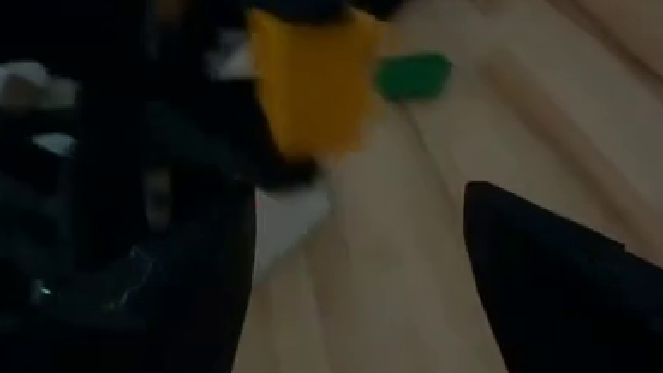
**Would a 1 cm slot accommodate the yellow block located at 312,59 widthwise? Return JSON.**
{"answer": false}

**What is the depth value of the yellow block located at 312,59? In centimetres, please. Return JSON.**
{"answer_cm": 10.7}

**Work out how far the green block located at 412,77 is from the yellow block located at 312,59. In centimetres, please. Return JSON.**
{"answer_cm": 35.7}

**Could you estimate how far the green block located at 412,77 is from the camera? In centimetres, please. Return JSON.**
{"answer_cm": 45.4}

